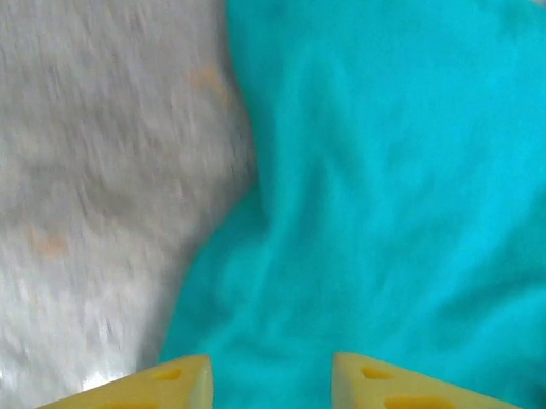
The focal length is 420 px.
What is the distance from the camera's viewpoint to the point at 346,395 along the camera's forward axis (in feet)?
0.24

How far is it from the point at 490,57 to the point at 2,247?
16.6 centimetres

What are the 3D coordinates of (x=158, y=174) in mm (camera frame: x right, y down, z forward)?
(-33, -9, 118)

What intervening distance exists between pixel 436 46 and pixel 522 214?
83 mm

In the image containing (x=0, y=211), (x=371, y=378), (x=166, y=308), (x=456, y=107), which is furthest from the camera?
(x=456, y=107)

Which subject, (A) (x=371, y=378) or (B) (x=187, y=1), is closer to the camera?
(A) (x=371, y=378)

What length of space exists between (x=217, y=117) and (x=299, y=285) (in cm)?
6.3

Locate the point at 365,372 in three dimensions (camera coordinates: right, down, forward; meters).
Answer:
(0.017, 0.032, 0.077)

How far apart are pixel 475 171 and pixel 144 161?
0.396ft

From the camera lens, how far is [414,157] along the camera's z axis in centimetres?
14.8

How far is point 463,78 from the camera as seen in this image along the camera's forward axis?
14.7cm

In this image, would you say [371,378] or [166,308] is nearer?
[371,378]

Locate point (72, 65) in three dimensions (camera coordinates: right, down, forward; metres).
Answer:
(-0.051, -0.035, 0.104)

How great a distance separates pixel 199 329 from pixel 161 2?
9.6cm

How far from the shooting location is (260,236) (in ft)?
0.44

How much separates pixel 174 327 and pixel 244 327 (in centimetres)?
2.5

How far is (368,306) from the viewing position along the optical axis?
0.515ft

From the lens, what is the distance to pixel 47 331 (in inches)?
4.61

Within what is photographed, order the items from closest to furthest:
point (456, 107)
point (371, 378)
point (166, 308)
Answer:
point (371, 378) < point (166, 308) < point (456, 107)

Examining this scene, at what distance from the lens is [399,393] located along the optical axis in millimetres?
69

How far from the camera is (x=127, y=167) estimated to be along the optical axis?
115mm

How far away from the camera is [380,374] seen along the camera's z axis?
77 millimetres

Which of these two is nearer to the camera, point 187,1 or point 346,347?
point 187,1
